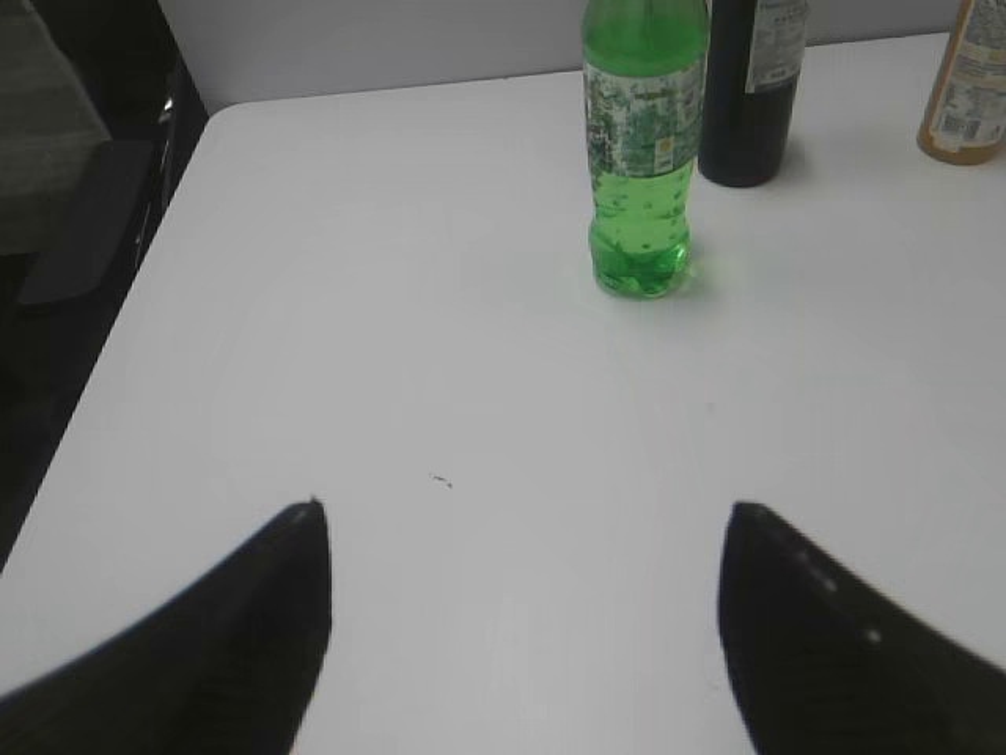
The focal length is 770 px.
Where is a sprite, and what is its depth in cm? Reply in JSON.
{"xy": [643, 148], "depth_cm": 39.1}
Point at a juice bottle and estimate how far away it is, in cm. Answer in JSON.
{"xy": [965, 87], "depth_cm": 49.9}
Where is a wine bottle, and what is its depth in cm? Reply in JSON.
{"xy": [761, 95], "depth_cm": 49.1}
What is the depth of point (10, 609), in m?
0.375
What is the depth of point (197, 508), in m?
0.408
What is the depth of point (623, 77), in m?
0.362
